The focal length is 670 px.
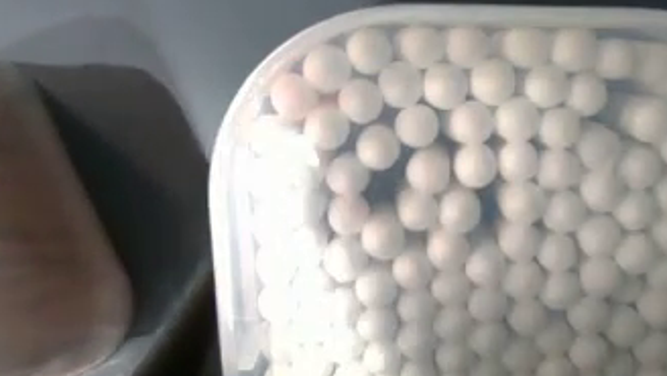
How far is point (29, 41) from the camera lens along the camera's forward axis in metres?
0.185

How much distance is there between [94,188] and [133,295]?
29 millimetres

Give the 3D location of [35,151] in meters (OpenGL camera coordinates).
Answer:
(-0.065, 0.008, -0.157)

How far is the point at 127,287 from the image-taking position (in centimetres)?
16.7

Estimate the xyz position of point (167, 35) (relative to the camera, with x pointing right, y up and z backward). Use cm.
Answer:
(-4.3, 3.9, -18.2)

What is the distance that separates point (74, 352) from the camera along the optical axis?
138 millimetres

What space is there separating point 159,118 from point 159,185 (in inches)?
0.69

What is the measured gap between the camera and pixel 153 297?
0.169m

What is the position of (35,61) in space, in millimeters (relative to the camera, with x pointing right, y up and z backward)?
(-76, 32, -184)

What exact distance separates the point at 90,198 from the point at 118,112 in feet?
0.075

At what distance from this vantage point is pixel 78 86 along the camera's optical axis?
18.2cm

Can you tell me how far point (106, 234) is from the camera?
17.1 cm

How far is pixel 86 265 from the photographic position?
0.152 metres

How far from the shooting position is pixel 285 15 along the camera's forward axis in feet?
0.593

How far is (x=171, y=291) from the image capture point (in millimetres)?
168
